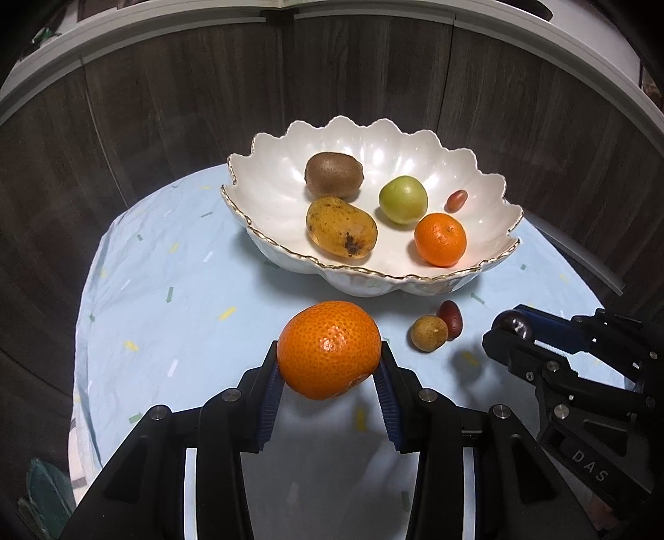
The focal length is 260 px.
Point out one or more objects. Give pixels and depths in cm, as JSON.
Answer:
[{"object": "bench", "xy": [166, 316], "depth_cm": 18.0}, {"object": "tangerine", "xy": [329, 349], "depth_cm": 8.8}]

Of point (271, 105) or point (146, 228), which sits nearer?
point (146, 228)

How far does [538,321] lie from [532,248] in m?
0.193

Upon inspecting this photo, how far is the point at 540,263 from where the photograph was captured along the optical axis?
22.3cm

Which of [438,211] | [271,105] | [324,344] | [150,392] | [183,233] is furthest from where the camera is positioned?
[271,105]

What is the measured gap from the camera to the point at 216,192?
294 millimetres

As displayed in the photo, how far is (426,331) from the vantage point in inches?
6.26

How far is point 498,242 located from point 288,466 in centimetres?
22.3

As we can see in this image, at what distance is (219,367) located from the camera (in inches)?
6.25

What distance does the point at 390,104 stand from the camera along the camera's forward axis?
1.334 feet

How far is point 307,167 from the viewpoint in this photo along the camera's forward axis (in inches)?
9.44

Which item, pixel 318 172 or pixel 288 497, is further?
pixel 318 172

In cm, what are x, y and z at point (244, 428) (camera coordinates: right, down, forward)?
(-2.6, 4.4, 6.5)

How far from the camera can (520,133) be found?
295 millimetres

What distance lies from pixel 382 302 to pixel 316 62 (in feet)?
1.762

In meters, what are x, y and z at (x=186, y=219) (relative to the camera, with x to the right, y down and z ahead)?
(-0.165, -0.073, 0.259)

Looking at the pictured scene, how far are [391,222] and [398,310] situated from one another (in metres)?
0.098

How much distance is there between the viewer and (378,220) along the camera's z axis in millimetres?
249
